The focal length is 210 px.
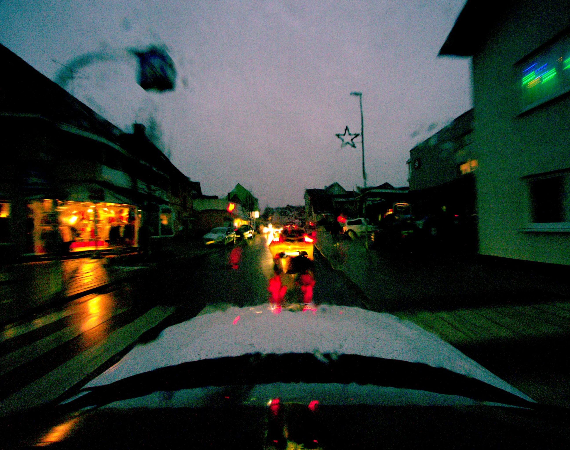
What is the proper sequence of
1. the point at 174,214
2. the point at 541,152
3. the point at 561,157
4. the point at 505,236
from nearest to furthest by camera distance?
the point at 561,157 → the point at 541,152 → the point at 505,236 → the point at 174,214

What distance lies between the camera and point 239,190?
203 feet

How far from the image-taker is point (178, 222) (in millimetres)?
22763

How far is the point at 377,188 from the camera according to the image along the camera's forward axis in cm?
2473

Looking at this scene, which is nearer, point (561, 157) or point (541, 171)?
point (561, 157)

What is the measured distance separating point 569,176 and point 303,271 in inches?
262

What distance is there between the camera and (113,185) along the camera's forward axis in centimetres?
1235

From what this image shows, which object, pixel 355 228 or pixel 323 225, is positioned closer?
pixel 355 228

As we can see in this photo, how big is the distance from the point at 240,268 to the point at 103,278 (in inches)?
162

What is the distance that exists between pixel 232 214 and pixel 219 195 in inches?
216

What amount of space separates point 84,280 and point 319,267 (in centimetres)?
718

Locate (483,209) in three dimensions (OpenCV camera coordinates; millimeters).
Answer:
(5520, -394, 6067)

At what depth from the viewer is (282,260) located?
25.2ft

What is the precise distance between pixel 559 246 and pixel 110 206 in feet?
61.2

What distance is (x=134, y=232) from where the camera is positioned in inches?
517

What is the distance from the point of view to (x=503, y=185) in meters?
5.52

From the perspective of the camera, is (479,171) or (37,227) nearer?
(479,171)

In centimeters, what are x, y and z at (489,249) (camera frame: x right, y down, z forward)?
(559, 70, 594)

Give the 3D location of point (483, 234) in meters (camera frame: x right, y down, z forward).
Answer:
(5.54, 0.31, 6.08)

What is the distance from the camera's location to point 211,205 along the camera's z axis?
2745 centimetres

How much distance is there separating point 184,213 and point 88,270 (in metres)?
17.7

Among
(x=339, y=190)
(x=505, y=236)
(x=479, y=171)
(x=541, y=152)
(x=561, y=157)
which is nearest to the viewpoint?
(x=561, y=157)

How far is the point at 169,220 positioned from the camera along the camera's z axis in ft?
60.5
